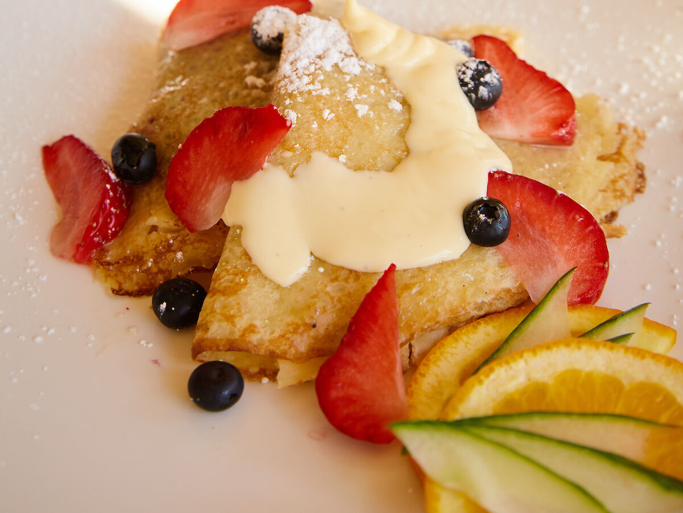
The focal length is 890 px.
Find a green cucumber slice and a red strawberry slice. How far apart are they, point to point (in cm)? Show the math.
Green cucumber slice: at (539, 322), depth ≈ 21.6 cm
Red strawberry slice: at (366, 369), depth ≈ 20.7 cm
Gap across the image ≈ 4.4 cm
Depth gap = 21.6 − 20.7 = 0.9 cm
Total distance = √(gap across the image² + depth gap²) = √(4.4² + 0.9²) = 4.5 cm
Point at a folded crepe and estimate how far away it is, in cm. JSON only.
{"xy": [379, 145], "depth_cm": 24.2}
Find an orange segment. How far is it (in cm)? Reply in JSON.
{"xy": [488, 340], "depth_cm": 22.0}
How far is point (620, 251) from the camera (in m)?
0.255
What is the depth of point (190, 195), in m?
0.239
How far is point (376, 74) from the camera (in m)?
0.256
